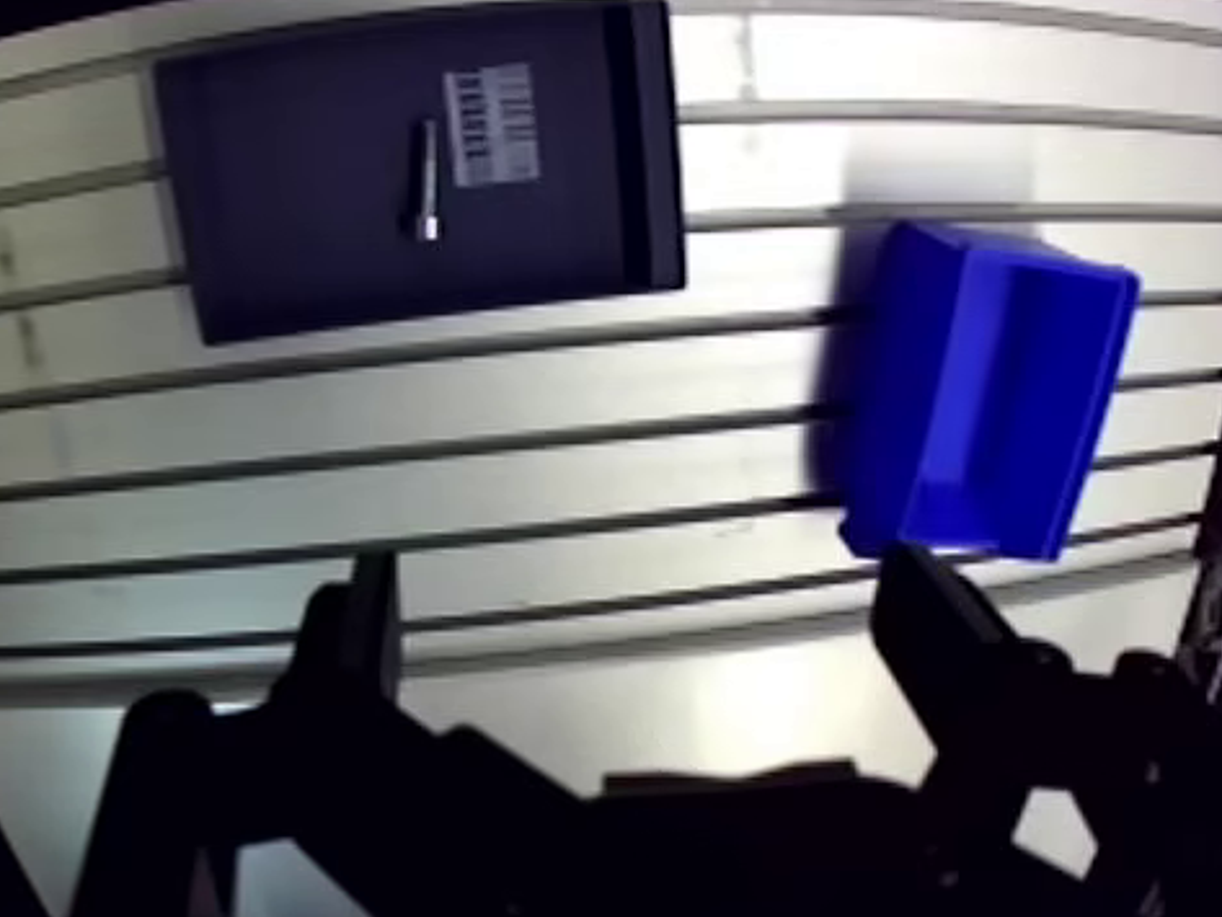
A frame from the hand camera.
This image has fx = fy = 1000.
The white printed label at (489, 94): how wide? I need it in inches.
1.4 inches
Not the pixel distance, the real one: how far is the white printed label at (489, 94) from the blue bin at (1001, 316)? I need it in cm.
28.1 centimeters
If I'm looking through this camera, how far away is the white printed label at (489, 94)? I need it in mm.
397 millimeters
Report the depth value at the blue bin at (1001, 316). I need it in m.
0.451 meters
